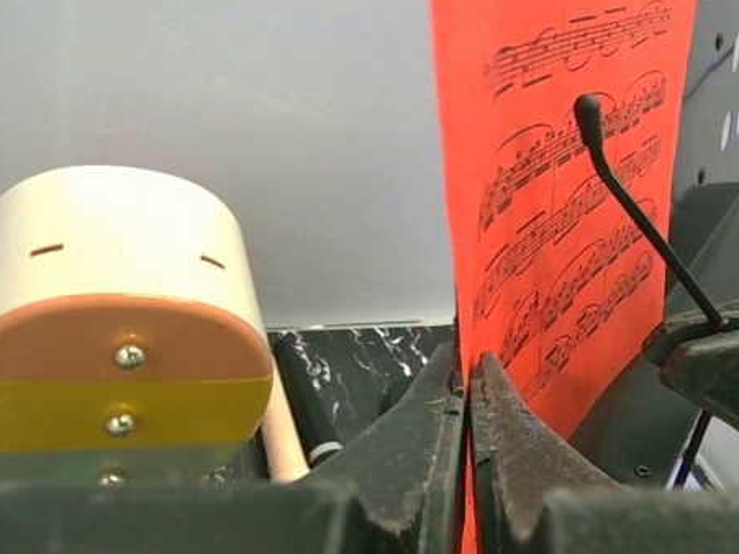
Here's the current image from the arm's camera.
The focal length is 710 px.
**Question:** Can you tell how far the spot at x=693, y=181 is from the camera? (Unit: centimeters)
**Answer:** 30.8 cm.

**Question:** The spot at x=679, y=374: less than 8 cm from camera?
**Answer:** No.

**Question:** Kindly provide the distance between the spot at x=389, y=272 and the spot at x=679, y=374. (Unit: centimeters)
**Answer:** 75.3 cm.

